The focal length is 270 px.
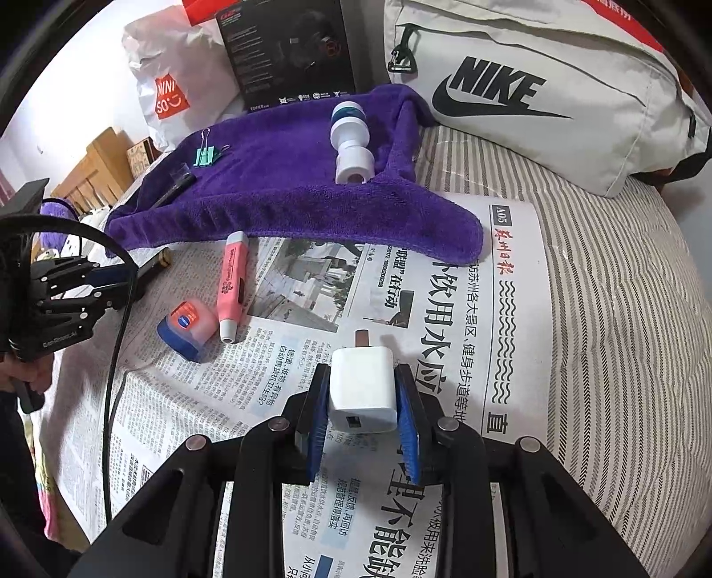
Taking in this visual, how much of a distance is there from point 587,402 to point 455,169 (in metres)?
0.205

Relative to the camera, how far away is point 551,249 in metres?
0.153

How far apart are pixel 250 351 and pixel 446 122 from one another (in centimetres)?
29.4

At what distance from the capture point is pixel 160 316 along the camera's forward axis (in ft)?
0.549

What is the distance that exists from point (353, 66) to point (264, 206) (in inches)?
12.34

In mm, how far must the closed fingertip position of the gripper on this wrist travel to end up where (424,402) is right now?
45

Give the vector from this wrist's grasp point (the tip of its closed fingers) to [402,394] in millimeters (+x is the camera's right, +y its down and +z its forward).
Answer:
(13, -4, -36)

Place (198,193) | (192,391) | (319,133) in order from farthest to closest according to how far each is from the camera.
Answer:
(319,133)
(198,193)
(192,391)

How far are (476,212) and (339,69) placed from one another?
12.97 inches

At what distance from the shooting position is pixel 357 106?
0.775 feet

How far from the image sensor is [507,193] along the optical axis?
0.613 ft

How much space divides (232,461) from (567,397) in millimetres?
147

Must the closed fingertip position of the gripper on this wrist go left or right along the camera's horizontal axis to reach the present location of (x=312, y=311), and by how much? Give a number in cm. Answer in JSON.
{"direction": "left", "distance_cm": 2.9}

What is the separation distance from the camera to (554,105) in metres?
0.145

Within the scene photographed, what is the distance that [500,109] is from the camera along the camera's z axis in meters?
0.187

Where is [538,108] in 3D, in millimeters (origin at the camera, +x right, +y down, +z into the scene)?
(157, -172, 159)

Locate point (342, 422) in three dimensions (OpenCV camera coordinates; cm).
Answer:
(-0.7, 4.6, 9.8)

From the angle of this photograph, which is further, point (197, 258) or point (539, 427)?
point (197, 258)

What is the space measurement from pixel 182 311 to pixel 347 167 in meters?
0.144

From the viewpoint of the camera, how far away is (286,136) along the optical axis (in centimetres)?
28.2

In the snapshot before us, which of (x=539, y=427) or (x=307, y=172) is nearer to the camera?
(x=539, y=427)

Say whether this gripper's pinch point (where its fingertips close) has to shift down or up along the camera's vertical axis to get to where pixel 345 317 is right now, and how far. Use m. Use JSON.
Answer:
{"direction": "up", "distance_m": 0.028}

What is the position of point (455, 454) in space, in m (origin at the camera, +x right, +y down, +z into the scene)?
(0.024, 0.040, 0.061)

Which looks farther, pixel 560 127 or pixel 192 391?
pixel 560 127

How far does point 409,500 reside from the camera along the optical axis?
0.298 feet

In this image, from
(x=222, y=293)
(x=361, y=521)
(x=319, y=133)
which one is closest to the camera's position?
(x=361, y=521)

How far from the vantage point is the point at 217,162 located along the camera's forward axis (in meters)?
0.283
